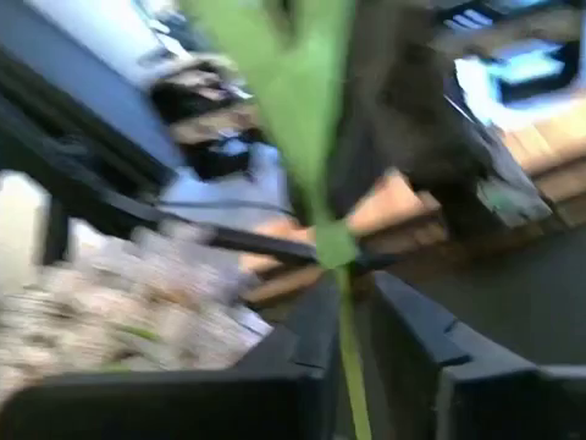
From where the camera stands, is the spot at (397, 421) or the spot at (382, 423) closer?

the spot at (397, 421)

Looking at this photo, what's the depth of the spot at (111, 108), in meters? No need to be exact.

2.90m

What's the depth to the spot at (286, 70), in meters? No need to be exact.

0.12m

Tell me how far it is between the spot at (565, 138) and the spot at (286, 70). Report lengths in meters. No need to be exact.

0.51m

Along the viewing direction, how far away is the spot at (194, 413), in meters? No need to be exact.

0.04m

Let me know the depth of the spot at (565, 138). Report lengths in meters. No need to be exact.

0.48m

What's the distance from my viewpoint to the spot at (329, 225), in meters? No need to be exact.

0.11m

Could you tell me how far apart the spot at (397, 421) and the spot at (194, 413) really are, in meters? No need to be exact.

0.06m

